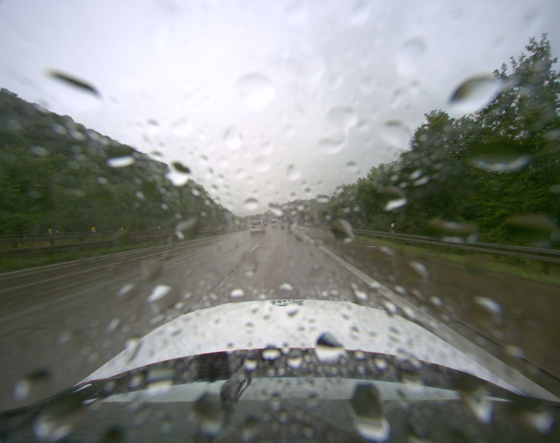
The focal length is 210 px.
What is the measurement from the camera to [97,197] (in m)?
40.8

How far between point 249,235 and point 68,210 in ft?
102

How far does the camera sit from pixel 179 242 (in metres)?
20.5

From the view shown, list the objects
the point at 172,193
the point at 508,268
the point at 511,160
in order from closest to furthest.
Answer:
the point at 508,268, the point at 511,160, the point at 172,193

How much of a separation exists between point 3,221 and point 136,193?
34.0 m

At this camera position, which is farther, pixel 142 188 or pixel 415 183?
pixel 142 188

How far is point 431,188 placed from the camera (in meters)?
18.1

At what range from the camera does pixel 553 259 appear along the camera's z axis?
503cm

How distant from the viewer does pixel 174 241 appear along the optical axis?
2100cm

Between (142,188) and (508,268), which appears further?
(142,188)

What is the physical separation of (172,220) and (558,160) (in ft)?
245

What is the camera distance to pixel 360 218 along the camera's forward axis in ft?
99.0

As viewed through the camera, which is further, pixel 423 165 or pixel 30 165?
pixel 30 165

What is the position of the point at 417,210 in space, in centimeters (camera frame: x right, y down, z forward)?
(1083, -79, 1695)

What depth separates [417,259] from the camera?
799 cm

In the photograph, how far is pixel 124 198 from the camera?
4823 centimetres

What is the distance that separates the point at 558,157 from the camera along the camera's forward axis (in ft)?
26.3

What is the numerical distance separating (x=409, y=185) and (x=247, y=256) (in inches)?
596

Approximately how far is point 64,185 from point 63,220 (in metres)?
18.3

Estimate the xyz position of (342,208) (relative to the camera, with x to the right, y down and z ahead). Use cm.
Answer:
(1137, -223, 4045)

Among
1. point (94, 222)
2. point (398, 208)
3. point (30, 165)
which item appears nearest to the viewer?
point (398, 208)

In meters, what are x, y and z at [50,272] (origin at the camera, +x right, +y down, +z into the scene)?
(-10.31, 2.26, 9.26)

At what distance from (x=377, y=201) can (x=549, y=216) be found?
15.0m
